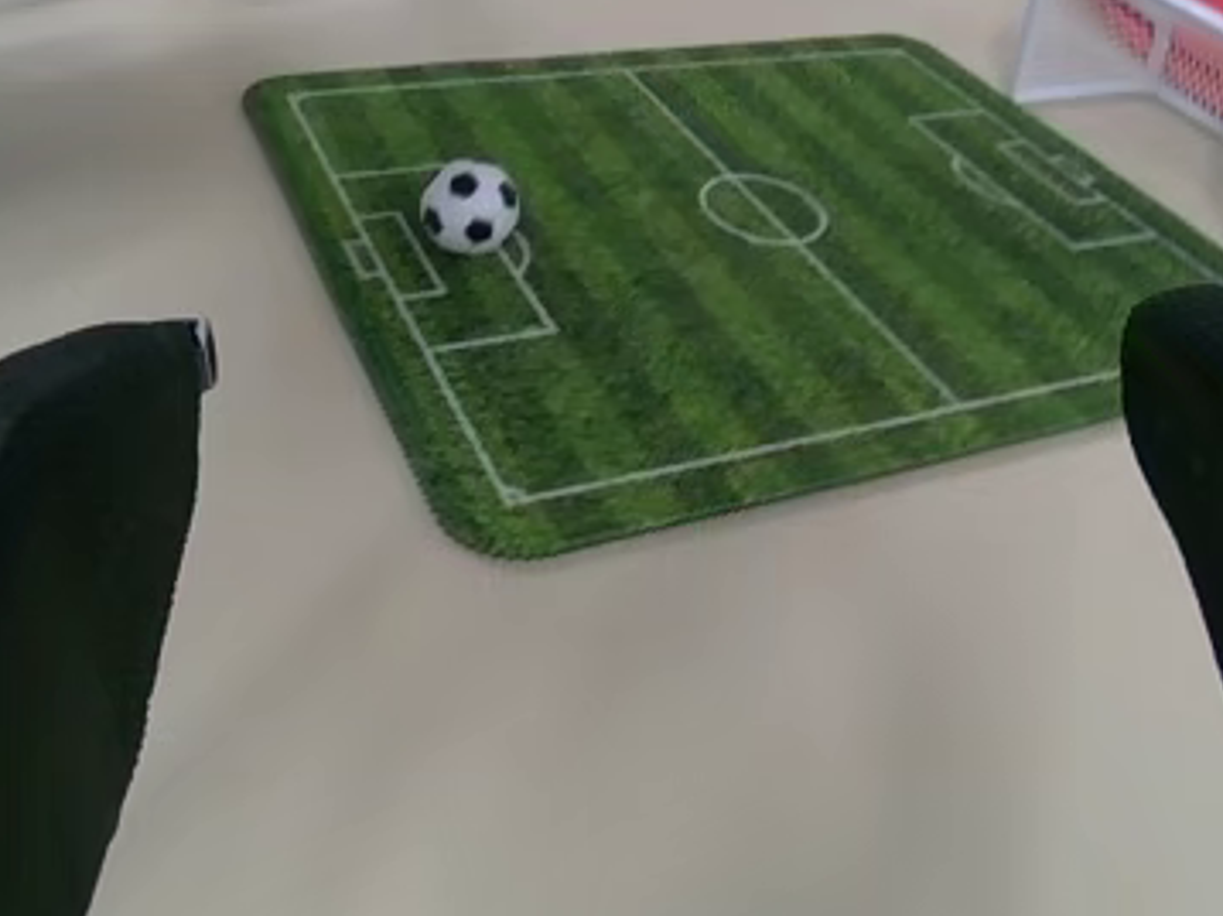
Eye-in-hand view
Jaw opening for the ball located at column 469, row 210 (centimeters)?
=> 2.4 cm
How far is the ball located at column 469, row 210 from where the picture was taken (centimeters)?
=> 31.5 cm
